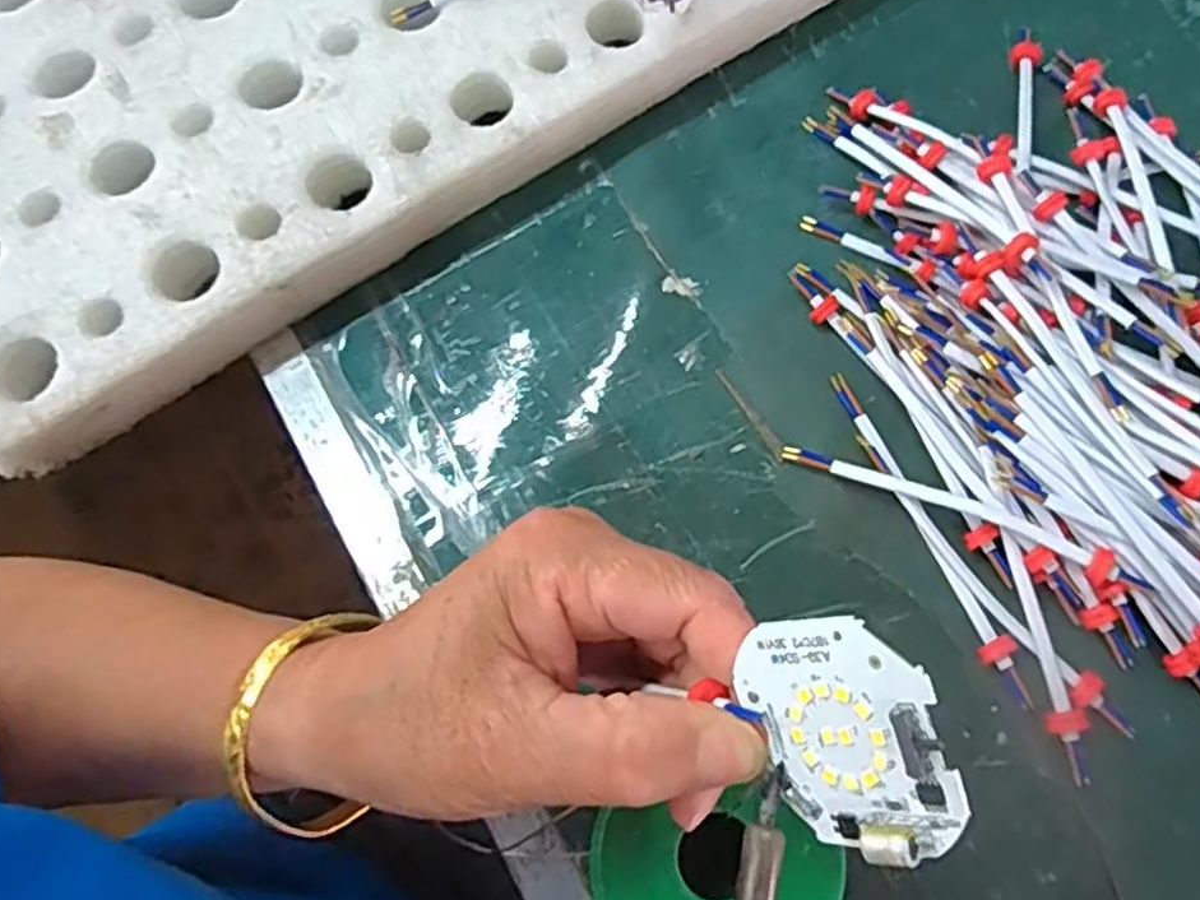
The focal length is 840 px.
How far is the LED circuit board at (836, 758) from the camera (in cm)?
16.6
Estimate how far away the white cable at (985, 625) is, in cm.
32.1
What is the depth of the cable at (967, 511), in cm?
31.5
